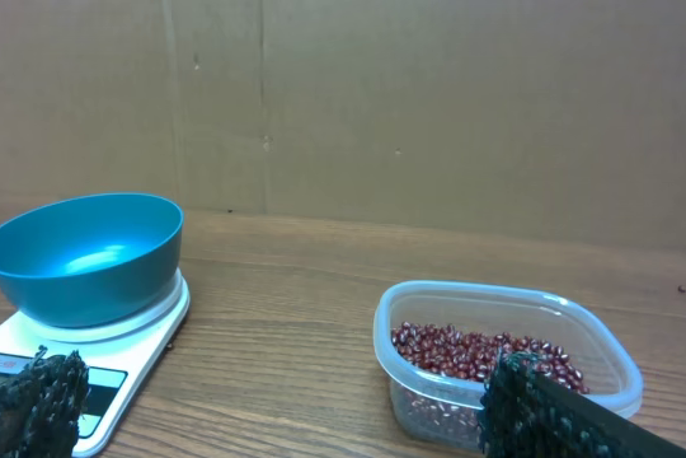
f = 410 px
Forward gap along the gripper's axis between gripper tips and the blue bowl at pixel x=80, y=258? Estimated 30.4cm.
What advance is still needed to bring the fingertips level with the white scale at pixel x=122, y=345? About 19.9cm.
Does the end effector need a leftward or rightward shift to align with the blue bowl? My answer: left.
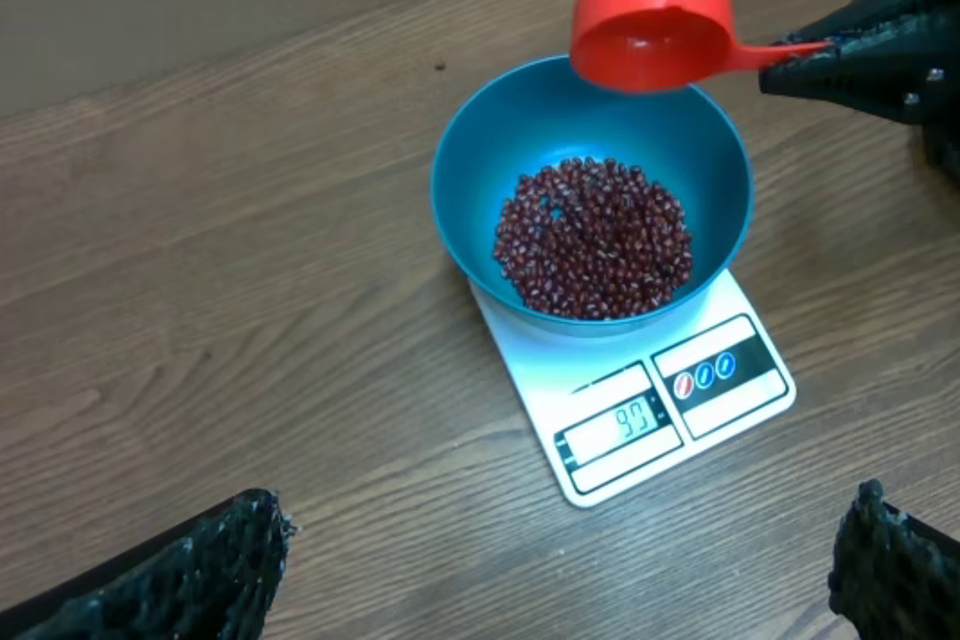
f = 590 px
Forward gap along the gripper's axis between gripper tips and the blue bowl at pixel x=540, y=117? Estimated 30.1cm.
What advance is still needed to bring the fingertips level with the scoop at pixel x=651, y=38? About 18.4cm.
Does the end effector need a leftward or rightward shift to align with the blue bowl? My answer: left.
